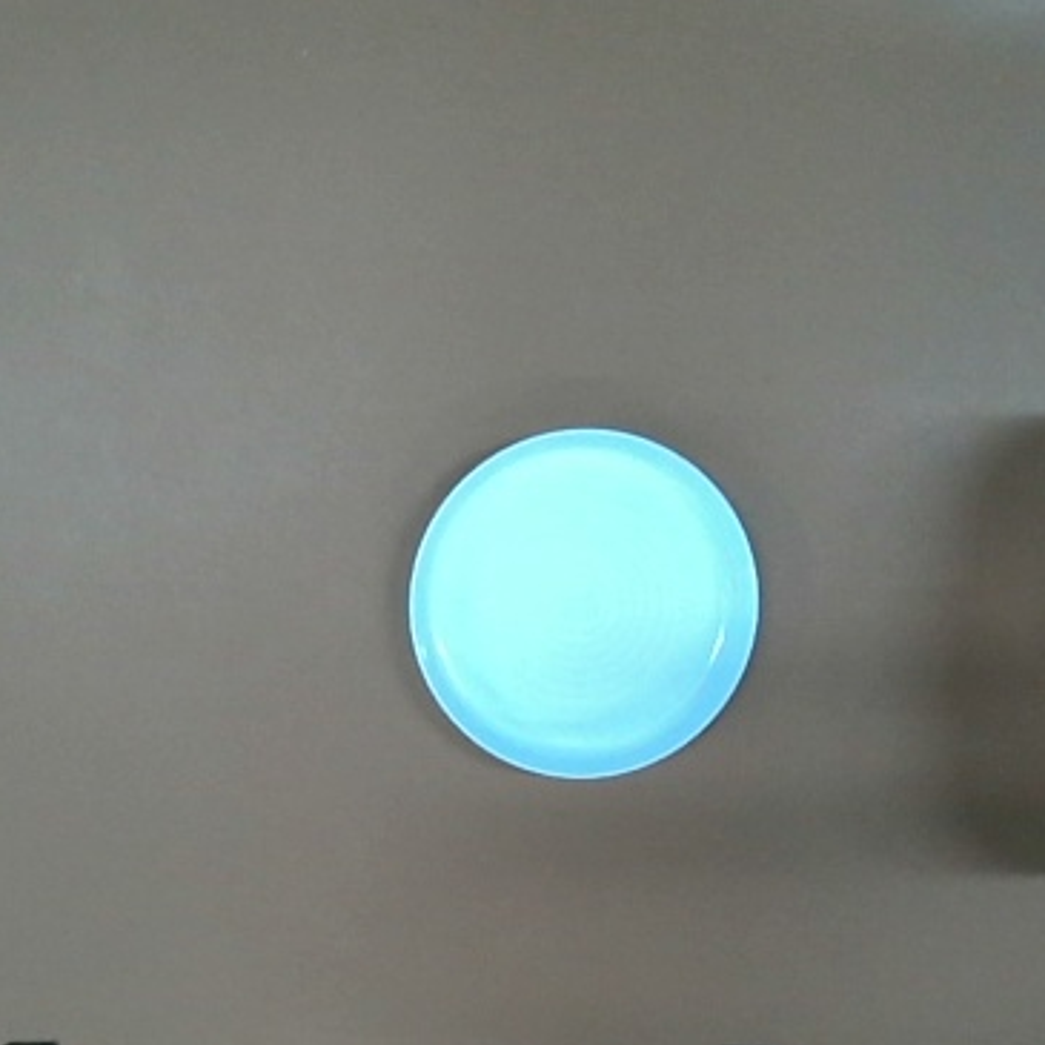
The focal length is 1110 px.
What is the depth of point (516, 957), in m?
0.636
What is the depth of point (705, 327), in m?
0.591
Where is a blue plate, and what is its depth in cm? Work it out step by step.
Location: (582, 599)
Edge pixels: (407, 604), (760, 604)
Size in pixels = 760 − 407 = 353 px
Actual size ≈ 18.8 cm
Depth = focal length × actual size ÷ size in pixels = 1110 × 18.8 ÷ 353 = 59.1 cm
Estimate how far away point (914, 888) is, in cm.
63.5
